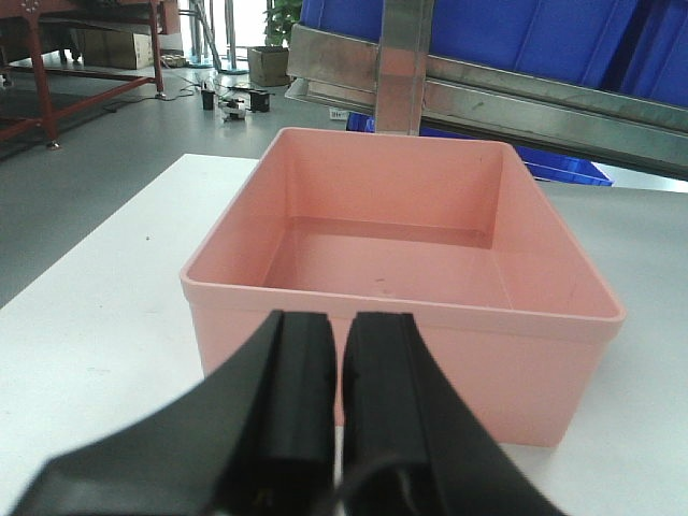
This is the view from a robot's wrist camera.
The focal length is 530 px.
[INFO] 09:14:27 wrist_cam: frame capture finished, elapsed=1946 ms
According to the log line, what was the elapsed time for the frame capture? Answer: The elapsed time was 1946 ms.
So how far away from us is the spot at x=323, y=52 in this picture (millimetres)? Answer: Approx. 730 millimetres.
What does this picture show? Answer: An empty pink bin sits on a white surface in front of a dark two-fingered gripper, with blue containers and metal framing behind it.
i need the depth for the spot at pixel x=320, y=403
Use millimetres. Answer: Approx. 84 millimetres.
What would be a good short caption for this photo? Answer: Gripper facing an empty pink bin
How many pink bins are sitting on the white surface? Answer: There is one pink bin on the white surface.
